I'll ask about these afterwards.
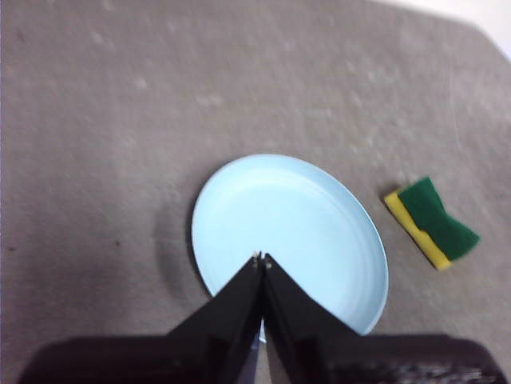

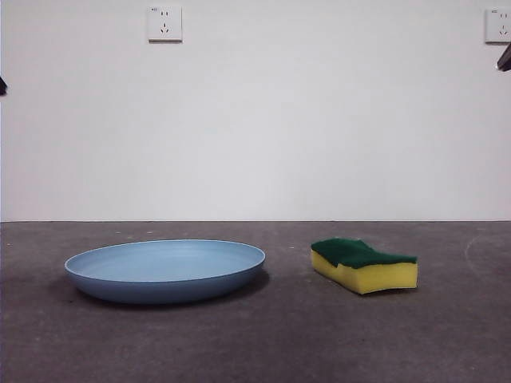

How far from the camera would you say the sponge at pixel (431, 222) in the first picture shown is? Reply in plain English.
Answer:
Its depth is about 436 mm.
